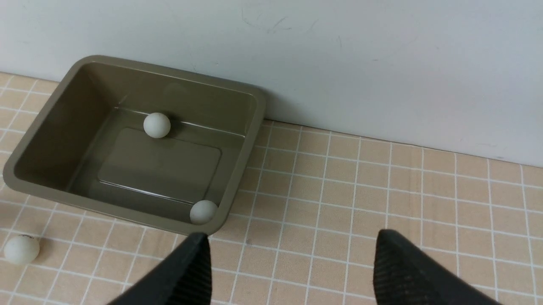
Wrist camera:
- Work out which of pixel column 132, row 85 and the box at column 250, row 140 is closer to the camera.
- the box at column 250, row 140
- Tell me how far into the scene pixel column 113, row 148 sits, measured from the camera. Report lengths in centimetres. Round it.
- 61 centimetres
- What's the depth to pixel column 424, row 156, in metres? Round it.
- 0.59 metres
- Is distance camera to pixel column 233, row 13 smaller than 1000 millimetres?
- yes
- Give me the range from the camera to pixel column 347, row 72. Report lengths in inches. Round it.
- 20 inches
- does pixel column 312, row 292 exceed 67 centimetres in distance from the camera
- no
